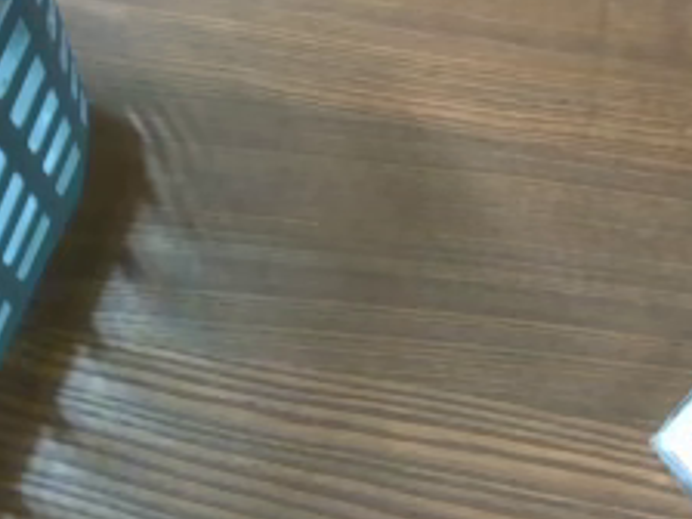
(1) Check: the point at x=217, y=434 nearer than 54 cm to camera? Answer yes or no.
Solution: Yes.
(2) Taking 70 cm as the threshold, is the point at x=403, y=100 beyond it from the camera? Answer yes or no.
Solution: No.
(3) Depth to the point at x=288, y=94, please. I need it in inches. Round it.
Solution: It's 18 in away.
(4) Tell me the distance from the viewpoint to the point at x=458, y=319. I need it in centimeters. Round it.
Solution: About 43 cm.
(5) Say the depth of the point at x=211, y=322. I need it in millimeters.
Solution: Looks like 436 mm.
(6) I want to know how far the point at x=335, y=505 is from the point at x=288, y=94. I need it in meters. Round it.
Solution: 0.19 m
